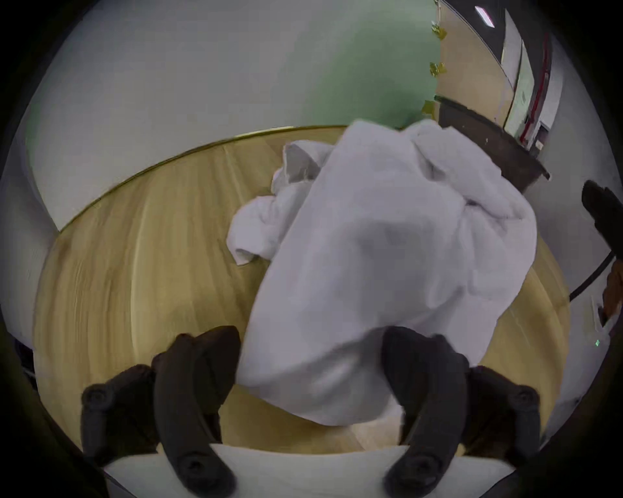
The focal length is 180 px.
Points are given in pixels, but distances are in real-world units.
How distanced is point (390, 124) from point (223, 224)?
0.536 meters

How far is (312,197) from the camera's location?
0.092 m

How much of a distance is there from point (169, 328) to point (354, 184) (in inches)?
6.28

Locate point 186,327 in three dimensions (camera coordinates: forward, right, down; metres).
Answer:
(0.105, -0.090, 0.056)

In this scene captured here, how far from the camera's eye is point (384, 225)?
0.090m

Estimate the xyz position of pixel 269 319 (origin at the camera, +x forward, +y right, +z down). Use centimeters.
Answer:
(7.8, -1.9, 3.1)

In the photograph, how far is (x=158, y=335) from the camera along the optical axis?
0.319 feet

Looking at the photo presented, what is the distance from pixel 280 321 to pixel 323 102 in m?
0.431

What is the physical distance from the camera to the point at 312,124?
35.0 cm

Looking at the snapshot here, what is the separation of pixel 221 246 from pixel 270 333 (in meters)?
0.102

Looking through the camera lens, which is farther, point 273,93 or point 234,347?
point 273,93

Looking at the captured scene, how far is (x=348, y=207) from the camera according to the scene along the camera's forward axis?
0.299ft

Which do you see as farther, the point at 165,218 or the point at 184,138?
the point at 184,138

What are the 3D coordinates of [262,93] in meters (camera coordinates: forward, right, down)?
(0.257, -0.092, -0.294)

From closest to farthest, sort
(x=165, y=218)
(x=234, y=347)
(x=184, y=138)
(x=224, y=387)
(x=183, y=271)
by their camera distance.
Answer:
(x=224, y=387) → (x=234, y=347) → (x=183, y=271) → (x=165, y=218) → (x=184, y=138)

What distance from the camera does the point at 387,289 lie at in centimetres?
9.1

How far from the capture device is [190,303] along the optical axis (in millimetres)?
116

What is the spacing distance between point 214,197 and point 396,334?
0.216 m

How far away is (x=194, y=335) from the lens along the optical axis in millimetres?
103

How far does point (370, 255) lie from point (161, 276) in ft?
0.547

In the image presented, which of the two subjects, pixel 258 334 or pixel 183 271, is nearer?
pixel 258 334

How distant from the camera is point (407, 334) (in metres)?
0.081

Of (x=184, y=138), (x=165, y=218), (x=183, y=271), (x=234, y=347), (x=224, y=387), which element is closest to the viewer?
(x=224, y=387)
